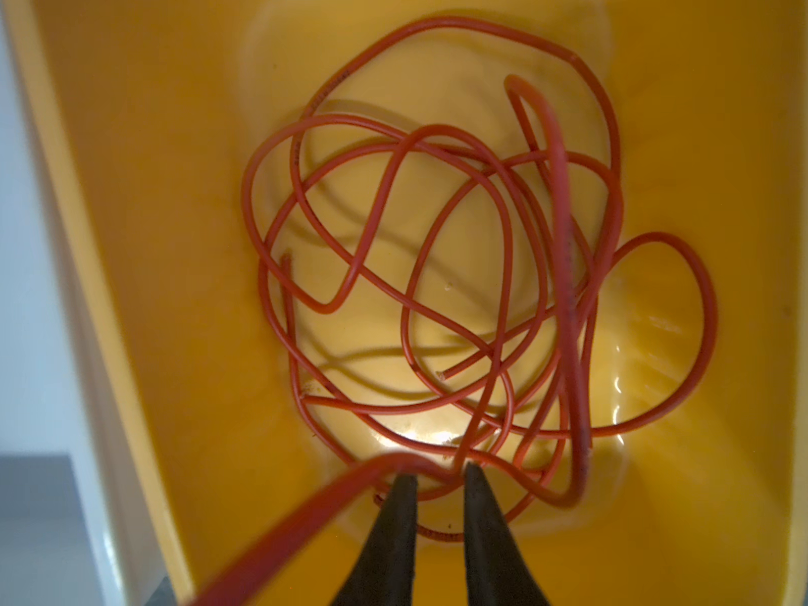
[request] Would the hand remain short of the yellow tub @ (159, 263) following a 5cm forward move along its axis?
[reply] no
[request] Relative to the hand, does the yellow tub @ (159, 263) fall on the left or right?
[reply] left
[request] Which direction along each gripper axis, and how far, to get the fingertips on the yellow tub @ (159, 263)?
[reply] 7.2cm left, 5.3cm up, 2.2cm forward
